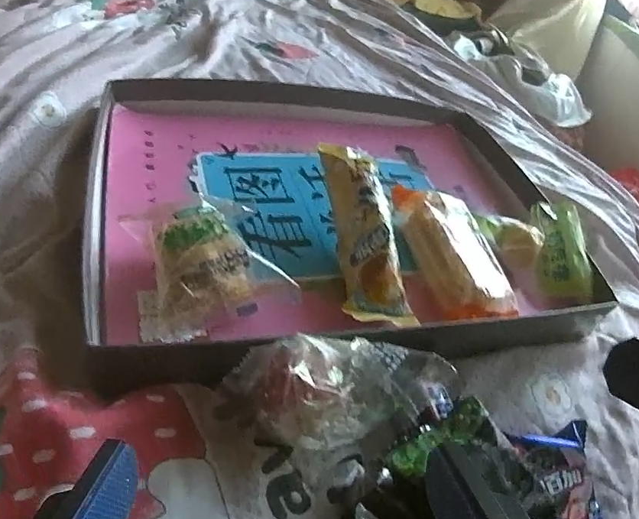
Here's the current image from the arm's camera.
The surface at (543, 50) and the surface at (579, 294) are 1.66 meters apart.
In this photo, of the surface at (504, 195) and the surface at (449, 51), the one closer to the camera is the surface at (504, 195).
From where the picture was taken, the surface at (543, 50) is about 1.53 meters away.
